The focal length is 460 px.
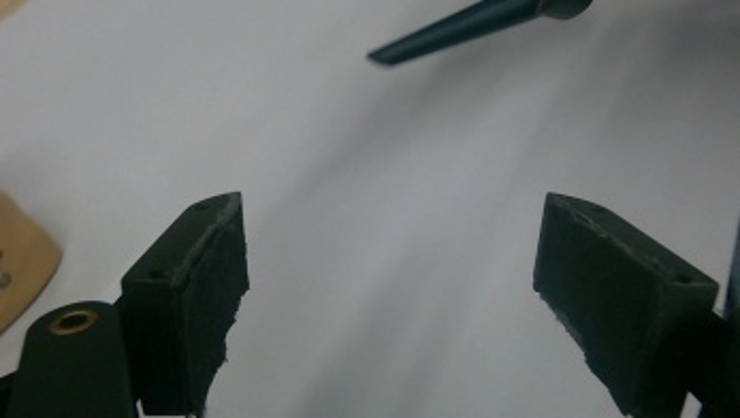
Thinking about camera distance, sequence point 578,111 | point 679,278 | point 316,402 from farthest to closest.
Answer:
point 578,111, point 316,402, point 679,278

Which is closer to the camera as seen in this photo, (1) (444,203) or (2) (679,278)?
(2) (679,278)

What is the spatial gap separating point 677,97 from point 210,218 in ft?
0.966

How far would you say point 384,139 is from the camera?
0.271 m

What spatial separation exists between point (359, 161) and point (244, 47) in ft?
0.413

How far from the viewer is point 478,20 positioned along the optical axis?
0.665 feet

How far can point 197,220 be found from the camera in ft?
0.283

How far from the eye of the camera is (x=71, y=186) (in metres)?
0.264

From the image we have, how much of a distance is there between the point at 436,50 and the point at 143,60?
0.710ft

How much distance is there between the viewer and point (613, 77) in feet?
0.944

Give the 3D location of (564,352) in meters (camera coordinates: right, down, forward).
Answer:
(0.086, 0.064, 0.211)

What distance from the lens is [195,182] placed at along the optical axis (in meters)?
0.262

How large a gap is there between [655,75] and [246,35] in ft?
0.878

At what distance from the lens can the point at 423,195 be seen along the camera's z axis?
25.3 centimetres

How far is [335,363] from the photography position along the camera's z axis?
0.212 m

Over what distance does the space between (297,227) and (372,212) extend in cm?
4.1

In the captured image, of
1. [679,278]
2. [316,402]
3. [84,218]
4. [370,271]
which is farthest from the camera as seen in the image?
[84,218]

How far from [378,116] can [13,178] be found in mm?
224

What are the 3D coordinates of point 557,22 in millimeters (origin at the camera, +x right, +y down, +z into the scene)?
(126, -126, 312)

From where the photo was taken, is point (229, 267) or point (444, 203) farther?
point (444, 203)

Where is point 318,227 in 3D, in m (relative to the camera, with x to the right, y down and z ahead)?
(-0.027, 0.010, 0.246)

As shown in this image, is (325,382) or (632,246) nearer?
(632,246)

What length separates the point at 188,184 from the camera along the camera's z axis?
26.2 cm
